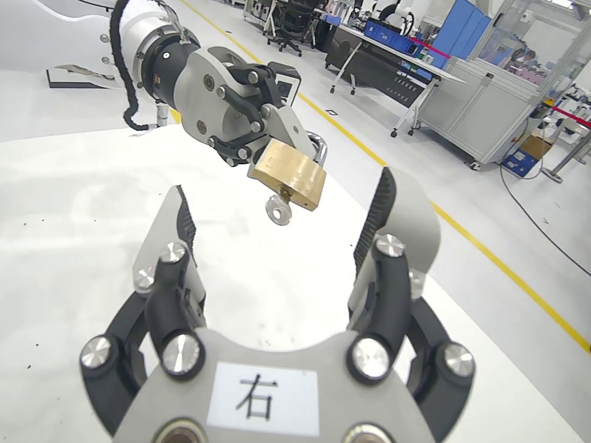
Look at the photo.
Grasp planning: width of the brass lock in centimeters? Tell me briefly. In reality, the brass lock is 3 centimeters wide.
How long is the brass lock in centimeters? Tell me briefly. From one end to the other, the brass lock is roughly 5 centimeters.
